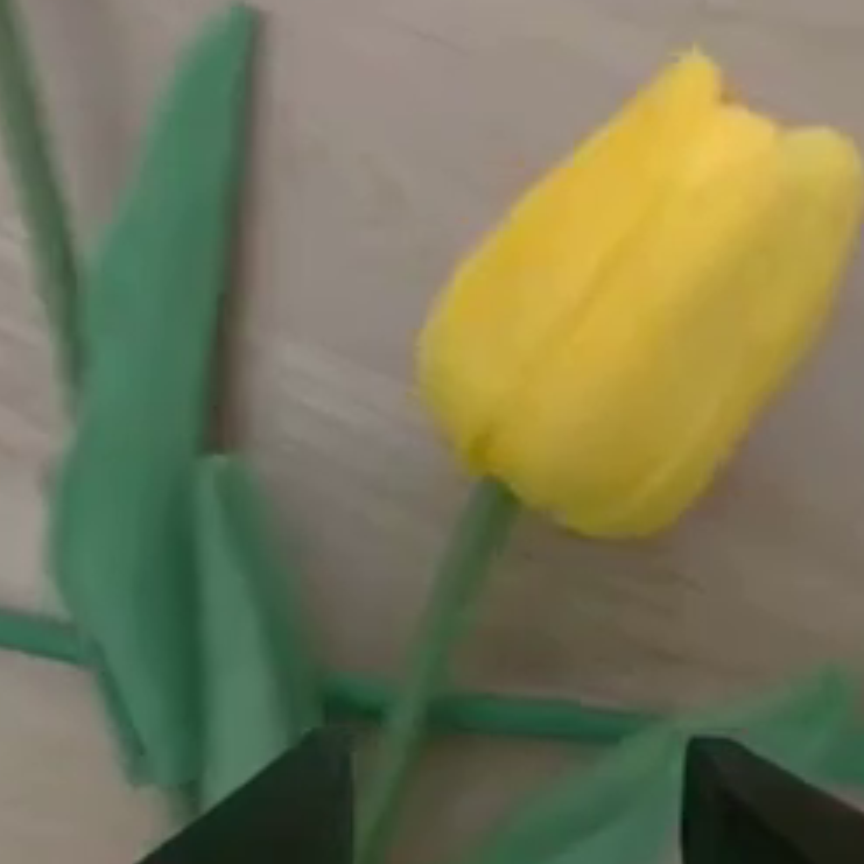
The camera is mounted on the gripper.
- Please identify which of the yellow tulip @ 627,316 and the thin green stalk @ 5,50 is nearest the camera.
- The yellow tulip
- Find the true width of the yellow tulip @ 627,316.
- Approx. 39 millimeters
- What's the distance from my viewpoint to the stem @ 487,515?
- Approx. 133 millimeters
